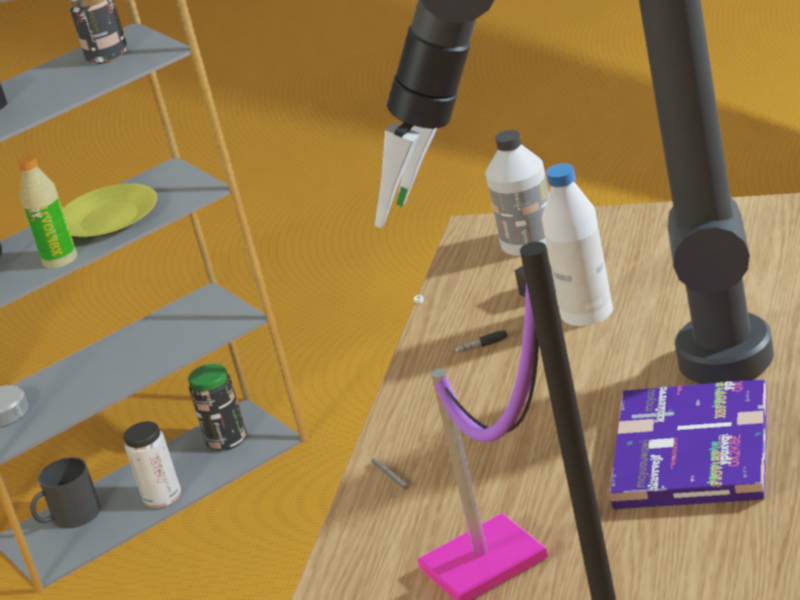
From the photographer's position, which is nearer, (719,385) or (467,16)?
(467,16)

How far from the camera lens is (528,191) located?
2459 millimetres

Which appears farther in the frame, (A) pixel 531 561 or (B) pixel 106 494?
(B) pixel 106 494

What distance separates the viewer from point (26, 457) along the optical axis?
3.95 m

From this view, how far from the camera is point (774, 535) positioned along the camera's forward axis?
1.95 metres

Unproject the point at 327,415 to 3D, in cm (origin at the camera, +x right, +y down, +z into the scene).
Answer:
(-13.5, 21.6, 385.9)

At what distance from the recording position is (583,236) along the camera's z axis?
7.488 feet

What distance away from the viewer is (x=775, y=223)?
2443 mm

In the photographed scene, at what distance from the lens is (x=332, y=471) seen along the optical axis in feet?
12.14

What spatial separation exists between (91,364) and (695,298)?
68.12 inches

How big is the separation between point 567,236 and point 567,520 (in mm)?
376

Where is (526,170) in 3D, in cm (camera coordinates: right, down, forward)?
(15.0, -15.4, 245.3)

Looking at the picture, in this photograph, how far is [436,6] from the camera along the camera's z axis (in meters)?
1.98

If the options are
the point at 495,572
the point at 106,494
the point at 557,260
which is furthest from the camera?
the point at 106,494

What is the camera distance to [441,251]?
2553 mm

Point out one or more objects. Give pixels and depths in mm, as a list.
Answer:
- bottle (575, 251): 2289 mm

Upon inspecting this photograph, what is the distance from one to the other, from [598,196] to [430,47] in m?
2.38

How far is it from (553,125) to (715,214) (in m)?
2.62
